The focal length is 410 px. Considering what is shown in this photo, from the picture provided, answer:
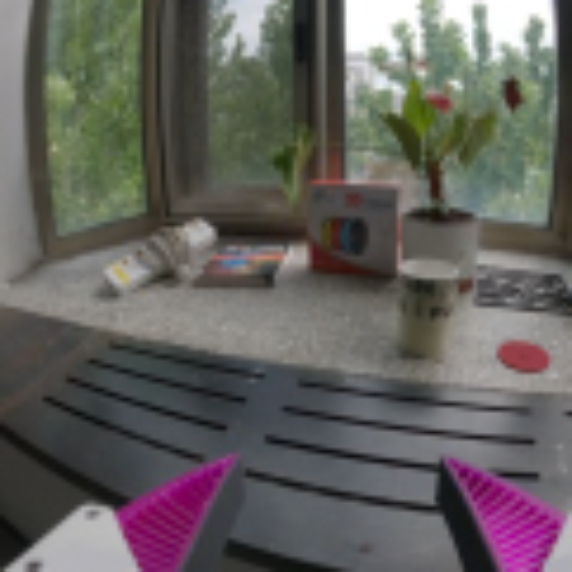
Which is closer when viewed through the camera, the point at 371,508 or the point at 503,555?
the point at 503,555

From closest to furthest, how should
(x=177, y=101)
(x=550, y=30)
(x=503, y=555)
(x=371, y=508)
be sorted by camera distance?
(x=503, y=555)
(x=371, y=508)
(x=550, y=30)
(x=177, y=101)

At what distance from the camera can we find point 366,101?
44.17 inches

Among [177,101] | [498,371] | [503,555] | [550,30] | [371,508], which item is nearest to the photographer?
[503,555]

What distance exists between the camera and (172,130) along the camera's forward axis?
1.31 meters

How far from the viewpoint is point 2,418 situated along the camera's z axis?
501 mm

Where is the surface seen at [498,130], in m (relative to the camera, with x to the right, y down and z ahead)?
(0.595, -0.461, 1.016)

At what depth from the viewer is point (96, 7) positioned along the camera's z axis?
3.423 ft

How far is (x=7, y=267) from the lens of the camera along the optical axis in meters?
1.12

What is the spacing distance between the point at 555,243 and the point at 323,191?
72.2cm

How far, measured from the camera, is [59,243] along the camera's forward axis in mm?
1258

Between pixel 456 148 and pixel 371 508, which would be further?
pixel 456 148

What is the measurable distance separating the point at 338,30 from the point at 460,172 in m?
0.56

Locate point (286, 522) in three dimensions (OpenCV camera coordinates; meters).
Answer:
(-0.006, 0.224, 0.350)

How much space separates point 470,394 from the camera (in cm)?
50.6

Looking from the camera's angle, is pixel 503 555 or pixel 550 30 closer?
pixel 503 555

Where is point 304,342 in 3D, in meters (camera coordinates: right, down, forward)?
(0.030, 0.093, 0.680)

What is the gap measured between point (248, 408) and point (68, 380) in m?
0.33

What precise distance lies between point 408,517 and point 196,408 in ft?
1.02

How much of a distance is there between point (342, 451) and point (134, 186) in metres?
1.30

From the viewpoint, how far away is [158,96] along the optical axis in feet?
4.15

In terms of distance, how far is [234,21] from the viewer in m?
1.14

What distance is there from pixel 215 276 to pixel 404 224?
439 mm
